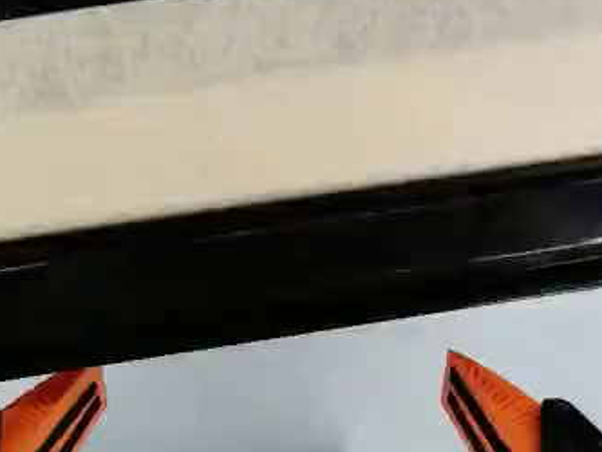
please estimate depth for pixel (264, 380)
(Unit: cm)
Around 91cm.
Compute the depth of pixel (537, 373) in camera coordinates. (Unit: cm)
That's 96cm.
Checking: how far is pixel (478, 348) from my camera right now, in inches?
About 37in from the camera.
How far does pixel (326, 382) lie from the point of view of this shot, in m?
Depth: 0.92m.
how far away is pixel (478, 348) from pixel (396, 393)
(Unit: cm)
I'd say 20cm.
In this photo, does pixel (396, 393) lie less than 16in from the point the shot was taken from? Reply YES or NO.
NO.
